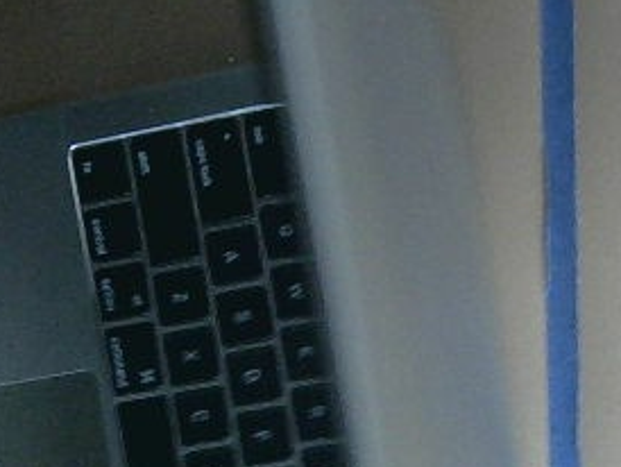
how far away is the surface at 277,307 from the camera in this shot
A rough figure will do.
It's roughly 33 cm from the lens.

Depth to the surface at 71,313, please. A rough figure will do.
About 34 cm from the camera.

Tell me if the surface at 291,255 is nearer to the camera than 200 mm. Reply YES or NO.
NO

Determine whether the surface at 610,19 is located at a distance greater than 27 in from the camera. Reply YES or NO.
NO

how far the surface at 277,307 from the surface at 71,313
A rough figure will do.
I'd say 7 cm.

